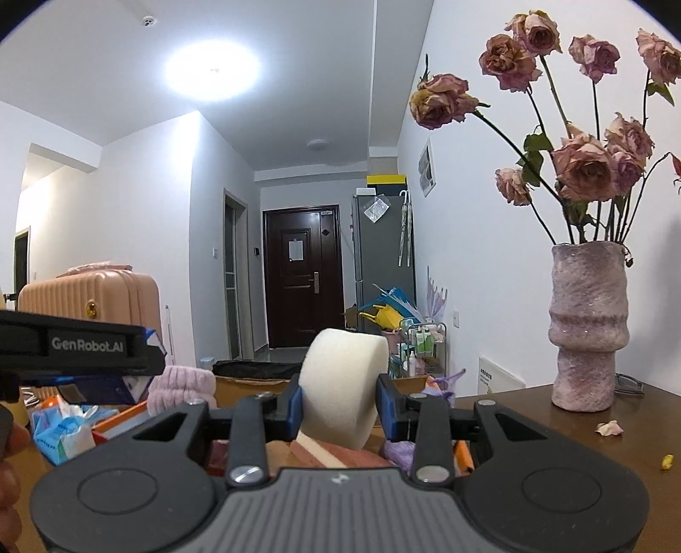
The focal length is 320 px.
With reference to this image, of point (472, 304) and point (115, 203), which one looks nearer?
point (472, 304)

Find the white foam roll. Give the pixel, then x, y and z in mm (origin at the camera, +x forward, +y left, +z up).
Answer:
(343, 389), at (118, -1, -32)

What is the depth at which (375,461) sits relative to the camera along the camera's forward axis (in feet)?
0.752

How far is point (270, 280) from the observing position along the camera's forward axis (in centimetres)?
472.6

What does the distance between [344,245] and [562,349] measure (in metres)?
4.359

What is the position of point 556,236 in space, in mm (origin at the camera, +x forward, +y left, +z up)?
(709, -588, 193)

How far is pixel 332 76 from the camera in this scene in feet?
7.192

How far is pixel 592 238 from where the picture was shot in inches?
13.44

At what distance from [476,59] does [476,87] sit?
135 mm

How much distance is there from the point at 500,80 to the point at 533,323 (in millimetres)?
807

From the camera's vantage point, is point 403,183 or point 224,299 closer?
point 403,183

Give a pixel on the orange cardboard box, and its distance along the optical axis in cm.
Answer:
[124,419], 25.9 cm

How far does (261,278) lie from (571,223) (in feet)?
15.021

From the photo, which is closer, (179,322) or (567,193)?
(567,193)

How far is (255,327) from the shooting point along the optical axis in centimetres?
434.1

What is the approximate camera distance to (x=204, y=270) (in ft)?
9.288

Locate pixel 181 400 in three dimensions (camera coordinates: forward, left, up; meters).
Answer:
(0.254, 0.145, -0.085)

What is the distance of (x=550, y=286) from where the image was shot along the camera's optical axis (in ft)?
2.496

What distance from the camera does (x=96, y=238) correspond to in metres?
2.529
